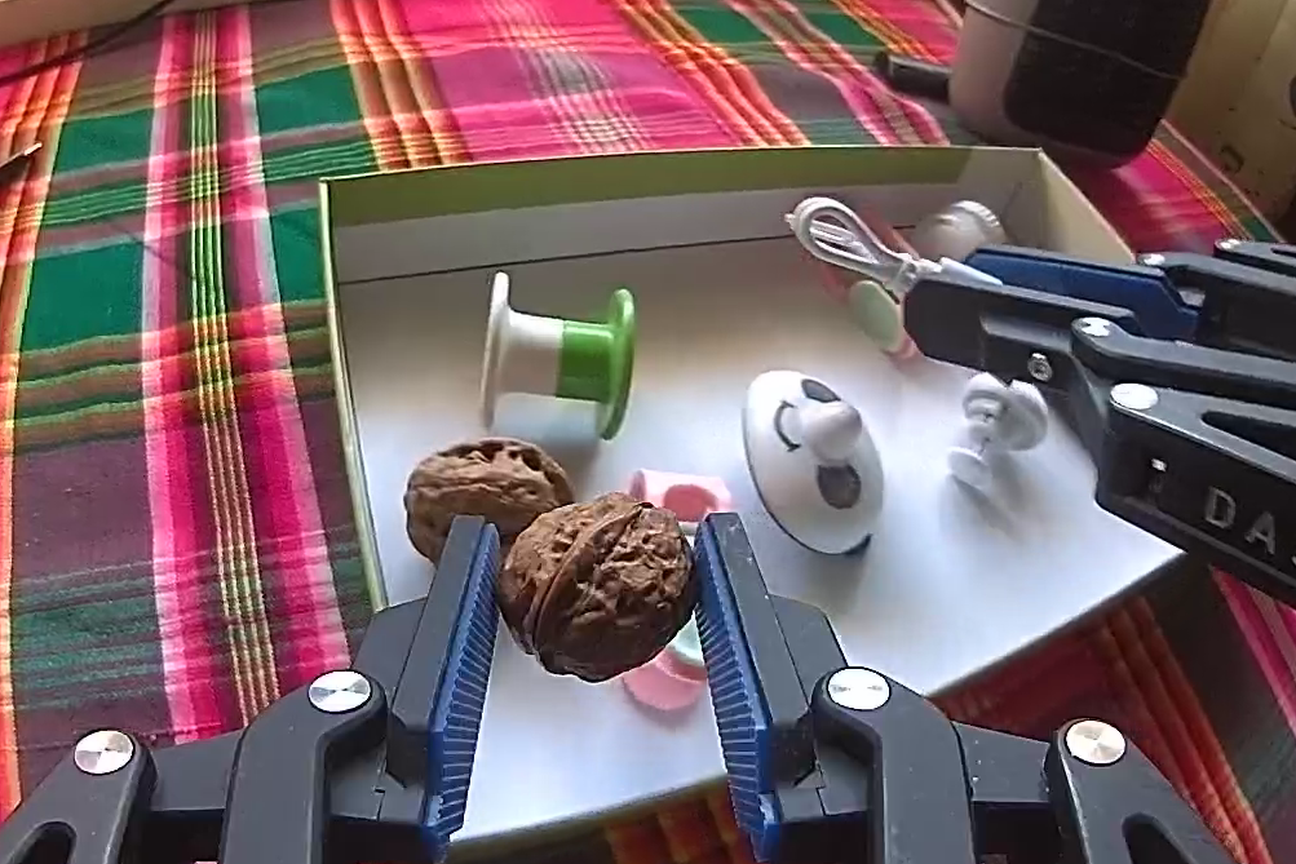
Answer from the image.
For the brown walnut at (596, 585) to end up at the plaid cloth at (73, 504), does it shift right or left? left
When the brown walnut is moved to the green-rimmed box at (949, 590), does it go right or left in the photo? right
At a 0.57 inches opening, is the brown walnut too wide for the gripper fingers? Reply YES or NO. YES
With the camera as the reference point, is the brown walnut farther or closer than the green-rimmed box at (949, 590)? closer
